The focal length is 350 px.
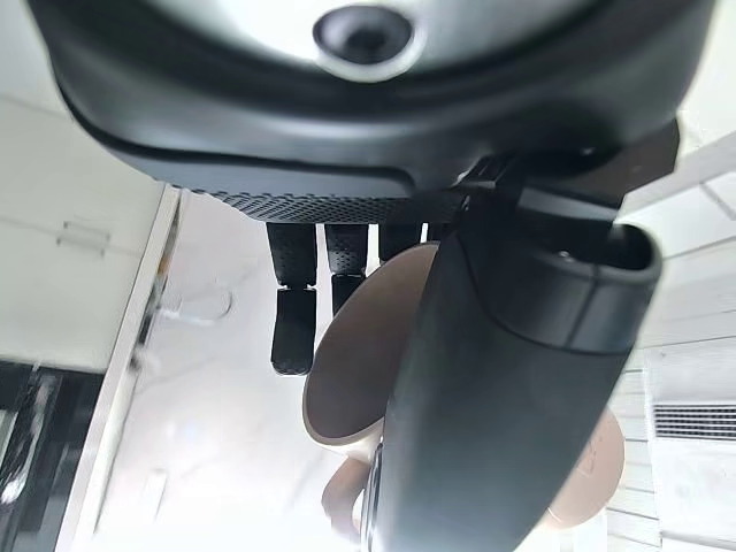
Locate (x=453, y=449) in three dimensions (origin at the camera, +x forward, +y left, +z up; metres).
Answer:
(0.073, -0.015, -0.034)

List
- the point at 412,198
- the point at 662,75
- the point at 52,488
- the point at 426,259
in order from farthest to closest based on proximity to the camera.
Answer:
the point at 52,488 → the point at 426,259 → the point at 412,198 → the point at 662,75

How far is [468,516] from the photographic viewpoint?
80 millimetres

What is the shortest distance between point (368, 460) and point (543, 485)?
0.058 m

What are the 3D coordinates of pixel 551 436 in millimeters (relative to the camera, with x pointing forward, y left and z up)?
(67, -32, -28)

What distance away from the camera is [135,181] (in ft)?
3.883

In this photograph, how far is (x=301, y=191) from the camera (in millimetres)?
67

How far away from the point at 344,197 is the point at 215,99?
29mm

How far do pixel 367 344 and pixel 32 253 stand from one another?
1.348 metres

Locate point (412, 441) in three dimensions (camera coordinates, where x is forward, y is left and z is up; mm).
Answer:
(78, -6, -34)

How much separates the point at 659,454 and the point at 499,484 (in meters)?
1.317

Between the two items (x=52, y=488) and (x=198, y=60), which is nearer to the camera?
(x=198, y=60)

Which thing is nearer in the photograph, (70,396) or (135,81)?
(135,81)

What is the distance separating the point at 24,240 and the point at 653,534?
2.049 meters

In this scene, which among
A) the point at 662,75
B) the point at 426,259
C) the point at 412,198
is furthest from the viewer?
the point at 426,259

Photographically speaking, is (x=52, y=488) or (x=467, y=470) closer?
(x=467, y=470)

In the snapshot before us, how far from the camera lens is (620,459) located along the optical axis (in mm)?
116

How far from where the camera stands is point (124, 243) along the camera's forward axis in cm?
113.6

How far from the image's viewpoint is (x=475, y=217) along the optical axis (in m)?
0.060

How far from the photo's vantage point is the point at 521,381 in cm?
6.2

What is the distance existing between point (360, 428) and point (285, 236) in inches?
3.24

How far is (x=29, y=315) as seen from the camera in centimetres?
98.5

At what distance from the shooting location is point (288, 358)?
150 mm
